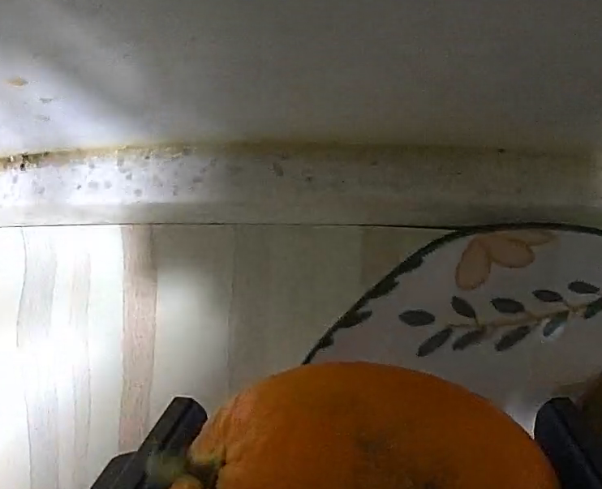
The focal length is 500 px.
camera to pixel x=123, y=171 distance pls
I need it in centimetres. 12.3 centimetres, roughly.
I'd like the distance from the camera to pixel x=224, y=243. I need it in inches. Close to 6.3 inches.
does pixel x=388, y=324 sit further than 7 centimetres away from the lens Yes
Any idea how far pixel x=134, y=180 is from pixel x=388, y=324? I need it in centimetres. Just about 7.8 centimetres.
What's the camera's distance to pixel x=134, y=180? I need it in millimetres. 124 millimetres or so.
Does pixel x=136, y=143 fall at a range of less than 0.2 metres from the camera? Yes
